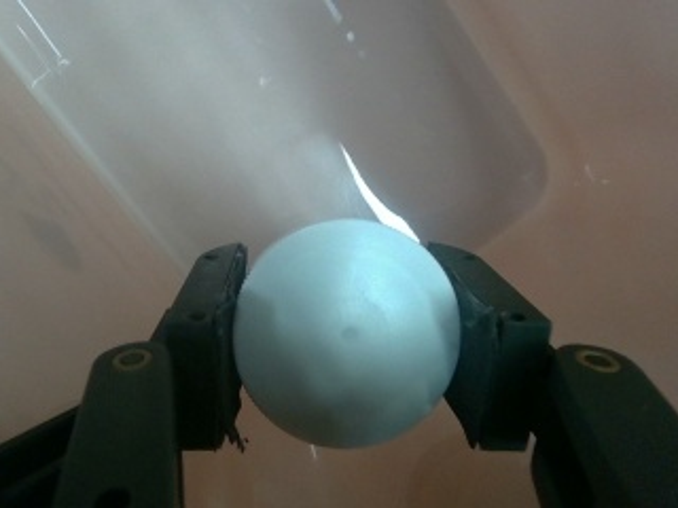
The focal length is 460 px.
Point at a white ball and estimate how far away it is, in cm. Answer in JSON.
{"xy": [348, 314], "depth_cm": 8.0}
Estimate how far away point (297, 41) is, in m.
0.175
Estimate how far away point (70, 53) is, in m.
0.170
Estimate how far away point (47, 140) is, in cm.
17.4
